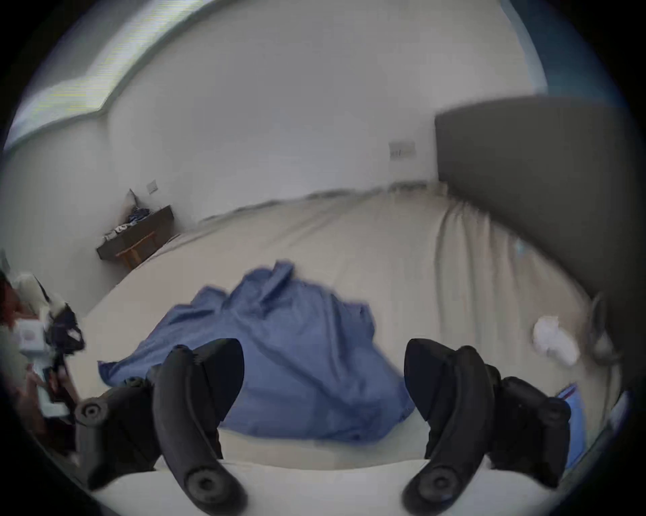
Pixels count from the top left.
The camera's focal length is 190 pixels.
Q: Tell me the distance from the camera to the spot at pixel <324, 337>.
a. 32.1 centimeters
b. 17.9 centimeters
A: a.
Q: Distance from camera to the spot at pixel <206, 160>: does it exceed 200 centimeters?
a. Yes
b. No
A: b.
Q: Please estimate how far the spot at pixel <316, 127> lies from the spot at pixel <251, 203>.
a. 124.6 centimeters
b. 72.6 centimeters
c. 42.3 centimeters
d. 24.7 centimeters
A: b.
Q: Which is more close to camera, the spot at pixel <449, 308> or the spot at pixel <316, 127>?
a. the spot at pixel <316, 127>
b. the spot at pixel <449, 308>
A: b.
